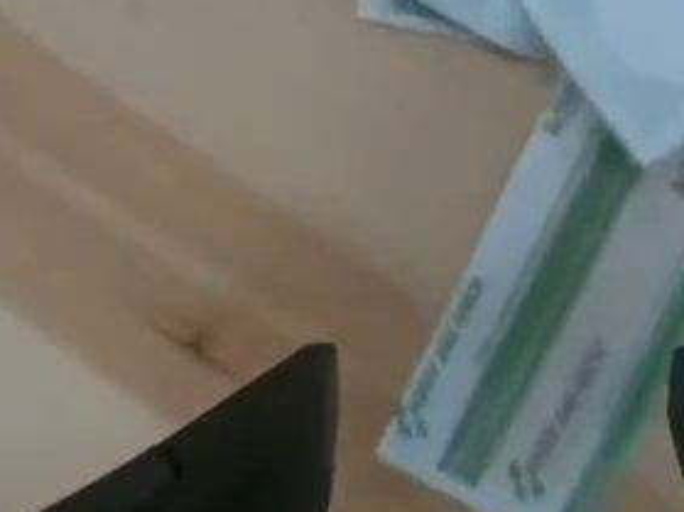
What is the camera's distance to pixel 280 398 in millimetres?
89

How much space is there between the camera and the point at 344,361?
12.5cm

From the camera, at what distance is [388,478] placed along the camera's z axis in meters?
0.127

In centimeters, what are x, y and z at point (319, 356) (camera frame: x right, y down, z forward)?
(-0.3, 1.3, 10.3)

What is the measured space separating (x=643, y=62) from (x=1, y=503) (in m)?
0.125

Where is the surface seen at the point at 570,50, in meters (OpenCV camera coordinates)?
(0.032, -0.029, 0.107)

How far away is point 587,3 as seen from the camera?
0.106 metres

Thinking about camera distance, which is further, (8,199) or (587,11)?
(8,199)

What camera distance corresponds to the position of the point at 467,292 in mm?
119

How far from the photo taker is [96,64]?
0.123 meters

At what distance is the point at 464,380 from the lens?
0.399ft

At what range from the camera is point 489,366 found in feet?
0.395

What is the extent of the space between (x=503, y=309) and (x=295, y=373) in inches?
1.48

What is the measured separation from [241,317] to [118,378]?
0.023 metres

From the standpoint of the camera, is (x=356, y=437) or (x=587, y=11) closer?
(x=587, y=11)

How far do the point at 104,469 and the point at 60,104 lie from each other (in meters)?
0.059

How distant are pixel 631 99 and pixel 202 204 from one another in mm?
65

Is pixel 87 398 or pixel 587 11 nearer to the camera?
pixel 587 11

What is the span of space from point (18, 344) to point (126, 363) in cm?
1.8

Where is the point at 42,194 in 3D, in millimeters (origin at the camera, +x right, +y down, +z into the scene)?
(-46, -10, 129)

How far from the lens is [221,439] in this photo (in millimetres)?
78
